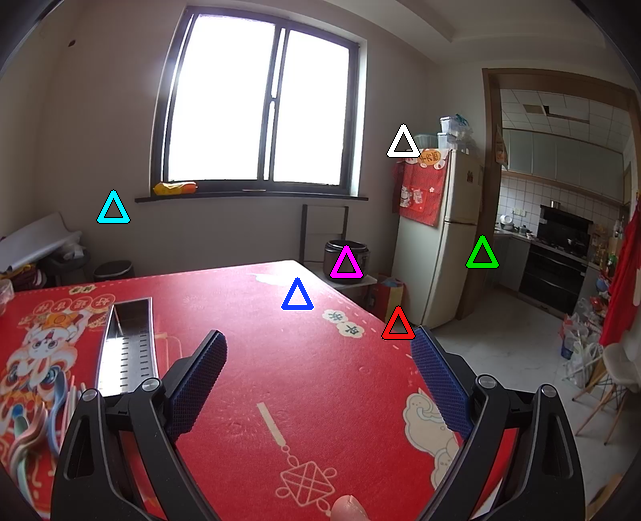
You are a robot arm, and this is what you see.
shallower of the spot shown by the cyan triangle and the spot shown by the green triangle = the spot shown by the cyan triangle
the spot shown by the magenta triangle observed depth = 1.40m
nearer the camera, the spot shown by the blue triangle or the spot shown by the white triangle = the spot shown by the blue triangle
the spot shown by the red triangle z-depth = 1.92m
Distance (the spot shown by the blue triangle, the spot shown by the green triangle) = 1.90m
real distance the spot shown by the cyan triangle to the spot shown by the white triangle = 2.13m
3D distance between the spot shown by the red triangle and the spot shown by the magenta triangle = 0.87m
